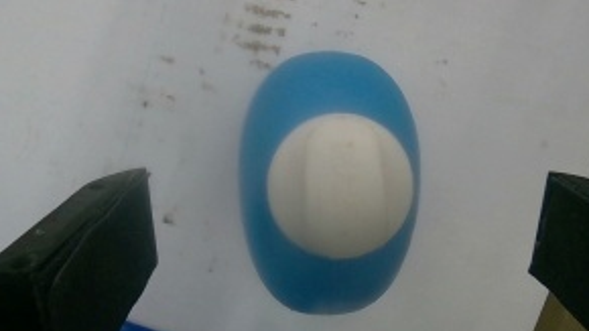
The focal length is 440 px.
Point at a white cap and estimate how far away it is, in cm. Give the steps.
Location: (340, 183)
Endpoints: (271, 162), (410, 209)
Size in the image = sqrt((410 - 271)^2 + (209 - 162)^2) = 147 px
Physical size: about 3.2 cm
Depth = focal length * physical size / size in the image = 440 * 3.2 / 147 = 9.6 cm
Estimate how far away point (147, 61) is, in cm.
27.8
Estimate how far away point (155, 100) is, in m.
0.280
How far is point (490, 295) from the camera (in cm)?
29.5
